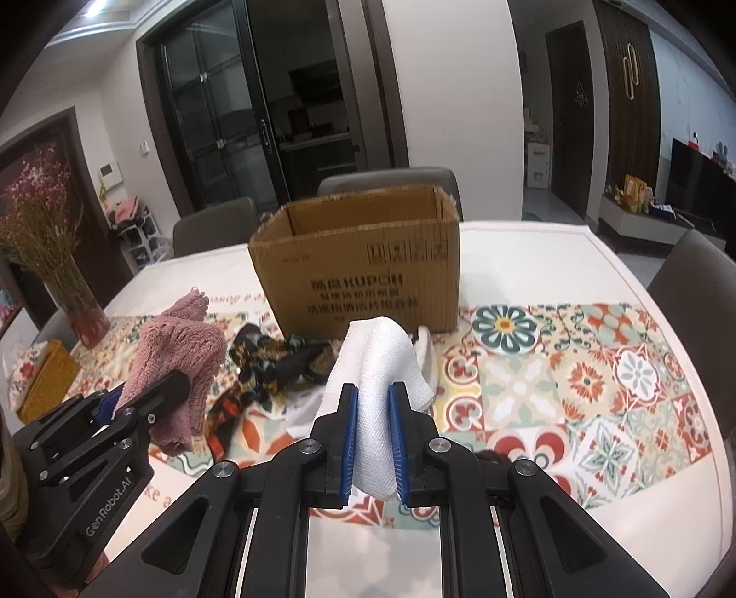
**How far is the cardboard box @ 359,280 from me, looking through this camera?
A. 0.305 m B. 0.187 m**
A

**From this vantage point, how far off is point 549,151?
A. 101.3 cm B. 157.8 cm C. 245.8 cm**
C

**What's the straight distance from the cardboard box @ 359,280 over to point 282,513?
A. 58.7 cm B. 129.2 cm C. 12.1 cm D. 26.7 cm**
D

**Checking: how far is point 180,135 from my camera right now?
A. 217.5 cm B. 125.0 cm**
B

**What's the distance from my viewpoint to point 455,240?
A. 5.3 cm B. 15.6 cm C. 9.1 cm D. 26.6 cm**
D

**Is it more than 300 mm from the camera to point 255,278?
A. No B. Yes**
B

